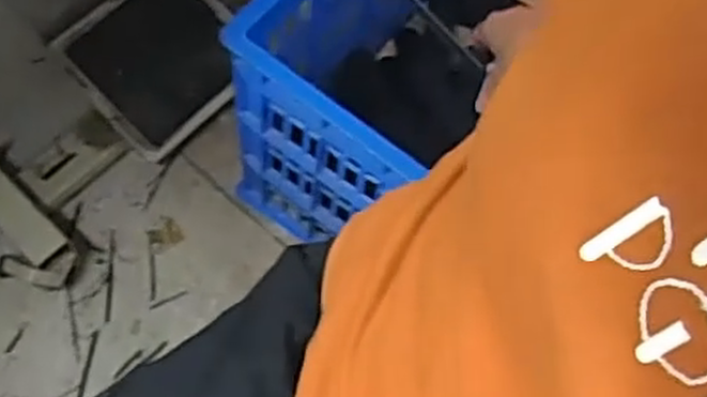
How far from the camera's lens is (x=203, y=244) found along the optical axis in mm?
1233

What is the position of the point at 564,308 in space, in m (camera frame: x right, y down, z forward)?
(0.071, 0.037, 0.294)

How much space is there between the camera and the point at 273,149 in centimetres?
108.9

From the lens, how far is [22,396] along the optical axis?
112.5 cm

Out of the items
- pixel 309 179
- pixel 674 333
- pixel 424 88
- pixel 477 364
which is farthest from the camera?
pixel 424 88

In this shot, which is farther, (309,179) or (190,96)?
(190,96)

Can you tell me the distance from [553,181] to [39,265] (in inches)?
36.04

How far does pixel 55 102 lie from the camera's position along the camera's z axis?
1.34 m

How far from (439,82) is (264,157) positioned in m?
0.28

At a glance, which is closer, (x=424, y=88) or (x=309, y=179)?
(x=309, y=179)

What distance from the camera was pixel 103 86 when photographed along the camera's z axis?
1188 millimetres

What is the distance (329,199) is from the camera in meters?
1.09

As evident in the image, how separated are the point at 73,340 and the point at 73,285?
7.9 centimetres

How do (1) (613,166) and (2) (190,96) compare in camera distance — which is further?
(2) (190,96)

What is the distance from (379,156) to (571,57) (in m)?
0.60

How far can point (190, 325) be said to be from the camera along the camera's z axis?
1186 mm

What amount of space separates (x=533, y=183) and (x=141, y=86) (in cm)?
100.5

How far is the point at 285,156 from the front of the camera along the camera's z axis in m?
1.08

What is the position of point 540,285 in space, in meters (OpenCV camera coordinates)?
(0.065, 0.030, 0.300)

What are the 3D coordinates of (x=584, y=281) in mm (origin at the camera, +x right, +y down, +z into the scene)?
(76, 27, 285)

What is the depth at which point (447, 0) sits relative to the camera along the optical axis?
54.08 inches

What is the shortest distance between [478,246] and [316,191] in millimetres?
778

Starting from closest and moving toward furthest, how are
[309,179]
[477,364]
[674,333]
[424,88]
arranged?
1. [674,333]
2. [477,364]
3. [309,179]
4. [424,88]
